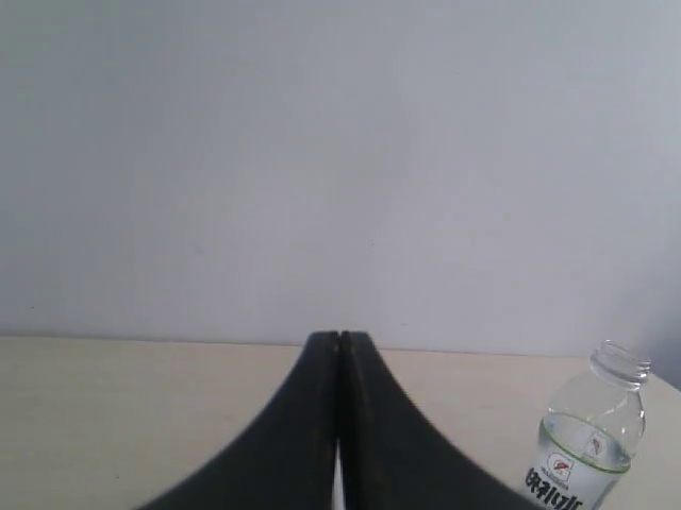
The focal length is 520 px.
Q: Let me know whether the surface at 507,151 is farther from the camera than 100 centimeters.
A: No.
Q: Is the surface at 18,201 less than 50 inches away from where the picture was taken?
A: Yes.
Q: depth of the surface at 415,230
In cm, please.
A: Approx. 73.0 centimeters.
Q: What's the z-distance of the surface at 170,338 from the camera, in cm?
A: Approx. 67.8 centimeters.
